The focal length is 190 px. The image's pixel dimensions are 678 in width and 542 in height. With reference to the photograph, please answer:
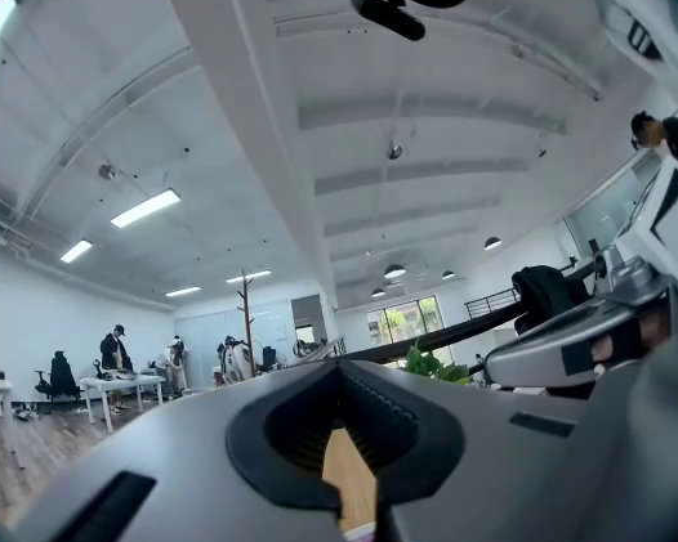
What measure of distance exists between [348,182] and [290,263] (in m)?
3.26

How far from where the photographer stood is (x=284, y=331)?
5211 millimetres

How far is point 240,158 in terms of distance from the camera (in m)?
2.51

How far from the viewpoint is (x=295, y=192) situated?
137.8 centimetres

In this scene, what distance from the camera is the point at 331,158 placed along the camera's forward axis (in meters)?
2.98

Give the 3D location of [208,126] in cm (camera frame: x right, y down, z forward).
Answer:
(-168.0, -186.3, 187.2)

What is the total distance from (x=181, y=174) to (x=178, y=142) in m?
0.60

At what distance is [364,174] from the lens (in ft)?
11.30

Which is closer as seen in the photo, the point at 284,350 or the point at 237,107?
the point at 237,107

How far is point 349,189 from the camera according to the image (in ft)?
11.96

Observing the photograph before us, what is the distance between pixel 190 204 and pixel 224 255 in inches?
81.98

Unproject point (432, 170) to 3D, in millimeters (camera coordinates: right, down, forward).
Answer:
(1891, -2033, 3463)

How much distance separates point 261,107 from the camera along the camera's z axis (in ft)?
2.40

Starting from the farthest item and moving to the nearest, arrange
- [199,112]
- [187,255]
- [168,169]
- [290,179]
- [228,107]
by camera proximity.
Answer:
[187,255] > [168,169] > [199,112] > [290,179] > [228,107]

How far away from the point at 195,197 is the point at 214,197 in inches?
13.77

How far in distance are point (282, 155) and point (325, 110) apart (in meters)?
1.76

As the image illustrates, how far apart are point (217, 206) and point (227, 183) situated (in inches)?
25.57

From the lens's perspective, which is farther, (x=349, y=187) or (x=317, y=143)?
(x=349, y=187)

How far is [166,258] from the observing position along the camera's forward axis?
4091 millimetres

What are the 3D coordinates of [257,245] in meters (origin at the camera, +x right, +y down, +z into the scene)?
(-2.119, -0.669, 4.793)

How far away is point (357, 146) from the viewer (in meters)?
2.82

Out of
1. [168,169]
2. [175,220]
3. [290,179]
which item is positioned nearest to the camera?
[290,179]
